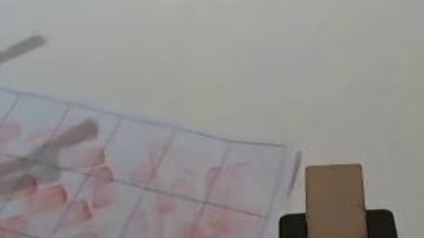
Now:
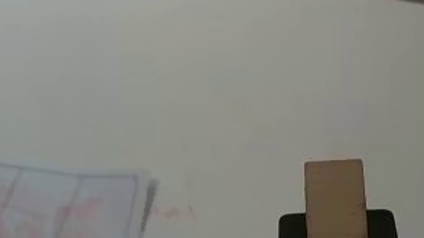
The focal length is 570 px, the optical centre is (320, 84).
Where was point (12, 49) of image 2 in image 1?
[166, 20]
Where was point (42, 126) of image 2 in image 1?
[194, 92]
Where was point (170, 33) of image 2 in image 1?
[312, 19]
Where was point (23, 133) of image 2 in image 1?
[177, 96]
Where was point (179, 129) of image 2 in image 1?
[321, 107]
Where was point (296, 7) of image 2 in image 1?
out of view
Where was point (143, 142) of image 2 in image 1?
[287, 116]
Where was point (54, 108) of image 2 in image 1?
[204, 77]
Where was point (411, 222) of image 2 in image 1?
out of view
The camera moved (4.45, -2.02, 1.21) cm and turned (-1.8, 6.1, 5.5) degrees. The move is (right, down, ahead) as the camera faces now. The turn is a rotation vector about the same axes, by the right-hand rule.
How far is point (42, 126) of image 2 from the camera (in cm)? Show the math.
Same point in image 1: (194, 92)
Lens distortion: small
Corrected for the turn = (194, 92) rotated by (1.8, -6.1, -5.5) degrees = (129, 89)
Parallax in x = 129 - 42 = 87 px
Pixels from centre = 129 - 320 = -191 px
Depth = (focal length · move right - pixels from centre · move ahead) / parallax = (570 · 4.45 - (-191) · 1.21) / 87 = (2536.5 - (-231.11)) / 87 = 2767.61 / 87 = 31.8 cm
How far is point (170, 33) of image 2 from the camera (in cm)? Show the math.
Same point in image 1: (312, 19)
Lens distortion: small
Corrected for the turn = (312, 19) rotated by (1.8, -6.1, -5.5) degrees = (244, 4)
Parallax in x = 244 - 170 = 74 px
Pixels from centre = 244 - 320 = -76 px
Depth = (focal length · move right - pixels from centre · move ahead) / parallax = (570 · 4.45 - (-76) · 1.21) / 74 = (2536.5 - (-91.96)) / 74 = 2628.46 / 74 = 35.5 cm
